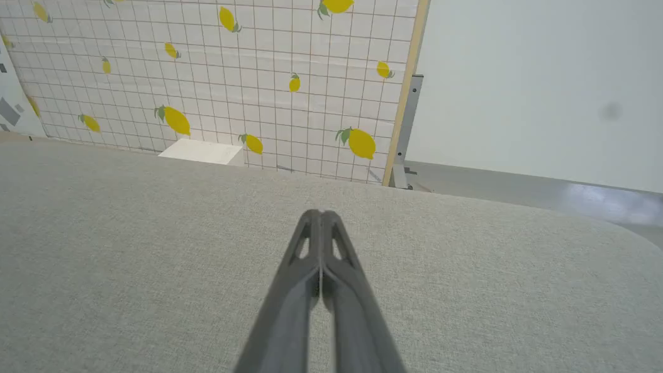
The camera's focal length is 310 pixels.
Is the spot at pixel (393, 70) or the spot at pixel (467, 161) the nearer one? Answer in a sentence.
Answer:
Of the spot at pixel (393, 70) and the spot at pixel (467, 161), the lower depth value goes to the spot at pixel (393, 70).
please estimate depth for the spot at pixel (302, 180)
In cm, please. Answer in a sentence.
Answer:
The spot at pixel (302, 180) has a depth from the camera of 42 cm.
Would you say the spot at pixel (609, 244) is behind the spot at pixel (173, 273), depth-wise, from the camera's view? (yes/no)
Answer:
Yes.
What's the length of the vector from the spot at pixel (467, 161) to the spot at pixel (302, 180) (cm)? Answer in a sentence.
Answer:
As the crow flies, the spot at pixel (467, 161) to the spot at pixel (302, 180) is 83 cm.
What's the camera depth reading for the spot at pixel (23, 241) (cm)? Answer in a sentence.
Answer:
From where the picture was taken, the spot at pixel (23, 241) is about 27 cm away.
